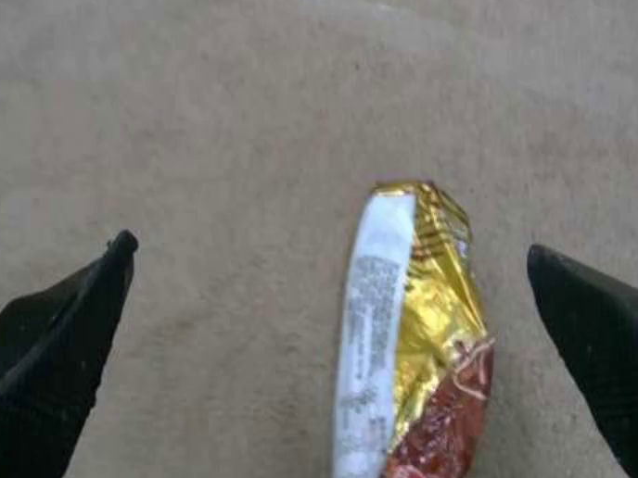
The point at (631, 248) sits 9.5 inches from the camera.
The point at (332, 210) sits 9.8 inches from the camera.
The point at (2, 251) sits 9.1 inches from the camera.
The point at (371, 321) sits 7.0 inches from the camera.
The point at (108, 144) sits 10.8 inches from the camera.
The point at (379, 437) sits 6.1 inches from the camera.
